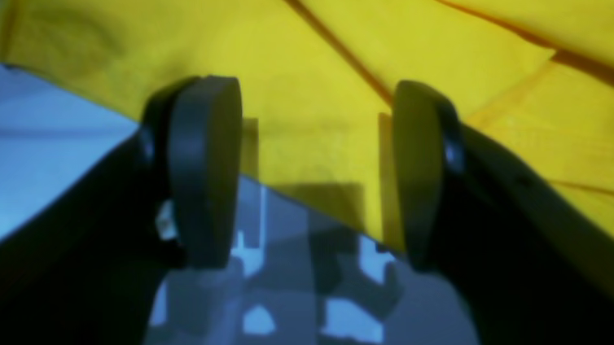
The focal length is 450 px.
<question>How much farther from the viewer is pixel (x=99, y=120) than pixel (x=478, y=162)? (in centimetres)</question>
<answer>10.8 cm.</answer>
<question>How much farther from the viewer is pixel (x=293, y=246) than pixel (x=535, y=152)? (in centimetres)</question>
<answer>3.1 cm.</answer>
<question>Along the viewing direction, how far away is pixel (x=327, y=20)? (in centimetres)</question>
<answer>15.2 cm.</answer>
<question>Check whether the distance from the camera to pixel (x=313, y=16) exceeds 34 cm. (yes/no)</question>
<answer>No.</answer>
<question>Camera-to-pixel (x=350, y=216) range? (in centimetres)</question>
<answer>16.1 cm.</answer>
